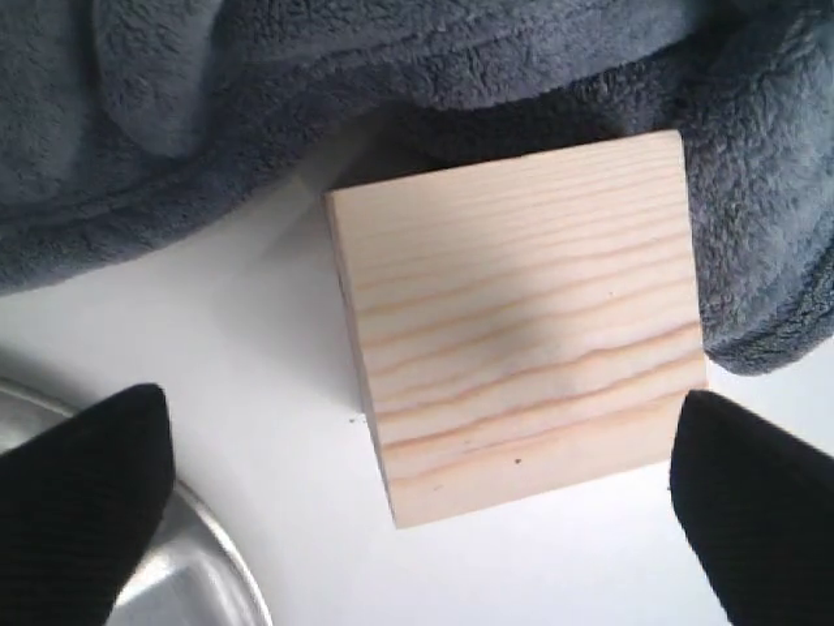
### Gripper needs to go left or right to reach the plate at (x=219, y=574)? Tell me briefly.
Left, no doubt.

### What is the two-direction offset between the gripper axis and the grey-blue towel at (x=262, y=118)? Report lengths in inches. Tell me briefly.
That's 1.7 in to the left and 2.2 in up.

### The wooden cube is on the left or the right of the end effector? Tell me briefly.
I'd say right.

### How much further along its pointing direction must the tool tip go to reach the level of the grey-blue towel? Report lengths in inches. Tell me briefly.
3.3 in ahead.

### Wrist camera view: which way, up or down, to aim the gripper at the plate? Tell me briefly.
That's a move down.

